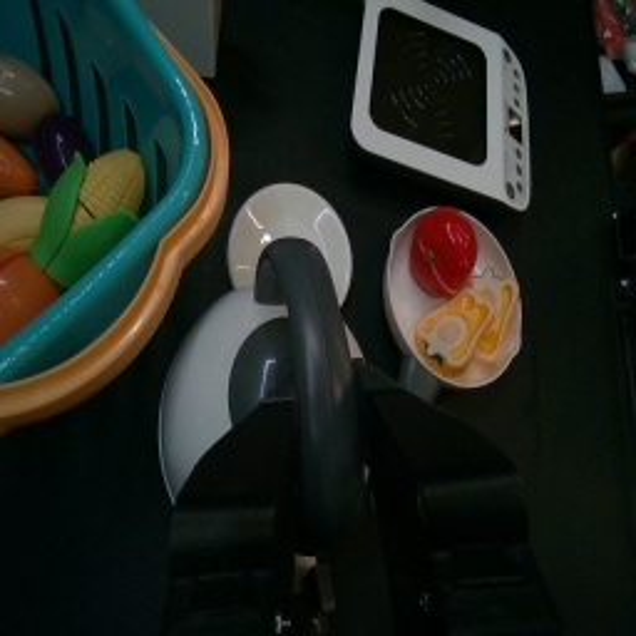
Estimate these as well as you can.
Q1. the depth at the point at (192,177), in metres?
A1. 0.175 metres

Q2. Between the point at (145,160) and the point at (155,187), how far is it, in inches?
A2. 0.6 inches

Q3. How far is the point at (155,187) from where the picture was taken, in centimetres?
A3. 24.5 centimetres

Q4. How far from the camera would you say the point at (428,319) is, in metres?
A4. 0.317 metres

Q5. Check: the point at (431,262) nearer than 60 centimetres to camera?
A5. yes

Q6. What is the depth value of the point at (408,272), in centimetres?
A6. 32.9 centimetres

